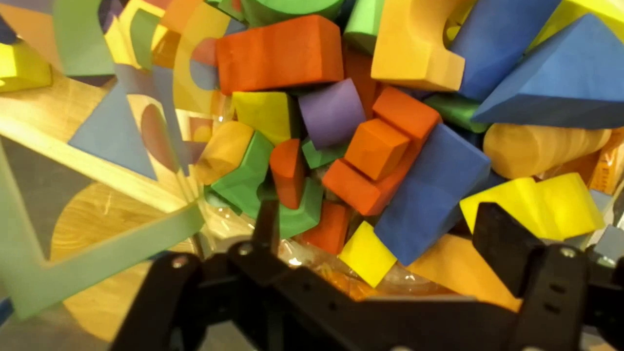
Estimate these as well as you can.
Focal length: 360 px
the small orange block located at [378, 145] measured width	3.2 centimetres
